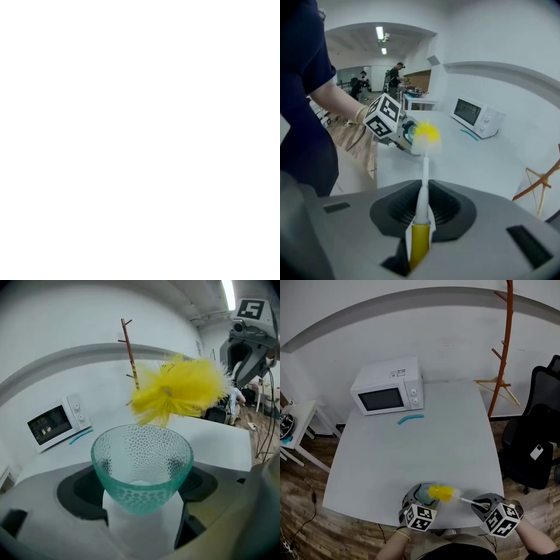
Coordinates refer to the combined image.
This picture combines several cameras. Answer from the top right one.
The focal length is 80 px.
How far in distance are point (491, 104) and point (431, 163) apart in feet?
3.262

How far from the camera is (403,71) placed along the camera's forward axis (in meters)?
4.161

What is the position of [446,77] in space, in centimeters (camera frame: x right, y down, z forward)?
(51.8, -124.7, 135.5)

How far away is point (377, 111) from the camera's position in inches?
5.72

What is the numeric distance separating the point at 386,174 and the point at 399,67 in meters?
2.976

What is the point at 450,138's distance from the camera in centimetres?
51.3

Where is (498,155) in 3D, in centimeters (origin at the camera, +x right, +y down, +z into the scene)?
(55.8, 11.4, 44.1)

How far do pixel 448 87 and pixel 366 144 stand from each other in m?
1.980

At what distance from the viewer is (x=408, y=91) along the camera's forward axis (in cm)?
137.0

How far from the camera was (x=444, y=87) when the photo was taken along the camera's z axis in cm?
149.5

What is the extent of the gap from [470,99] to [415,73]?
10.800 ft

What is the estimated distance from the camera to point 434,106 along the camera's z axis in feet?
5.218

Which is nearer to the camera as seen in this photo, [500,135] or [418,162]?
[418,162]

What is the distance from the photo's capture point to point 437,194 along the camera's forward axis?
0.256ft

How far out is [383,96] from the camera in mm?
166

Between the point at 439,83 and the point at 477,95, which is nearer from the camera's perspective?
the point at 477,95

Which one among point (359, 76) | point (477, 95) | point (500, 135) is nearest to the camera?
point (500, 135)
